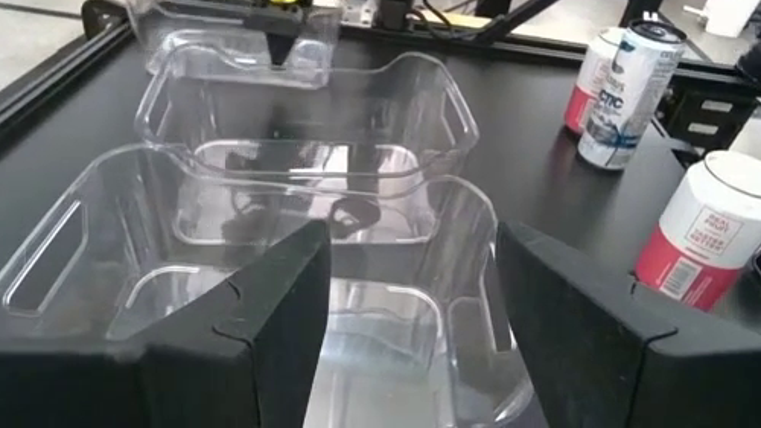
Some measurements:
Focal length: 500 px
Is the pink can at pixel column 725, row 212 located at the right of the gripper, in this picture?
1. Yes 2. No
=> 1.
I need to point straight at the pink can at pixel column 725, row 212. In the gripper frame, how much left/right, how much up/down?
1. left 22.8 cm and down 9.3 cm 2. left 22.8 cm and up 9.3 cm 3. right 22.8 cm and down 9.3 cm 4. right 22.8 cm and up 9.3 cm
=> 3.
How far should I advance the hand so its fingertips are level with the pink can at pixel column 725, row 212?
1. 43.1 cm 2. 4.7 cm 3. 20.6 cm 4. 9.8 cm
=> 3.
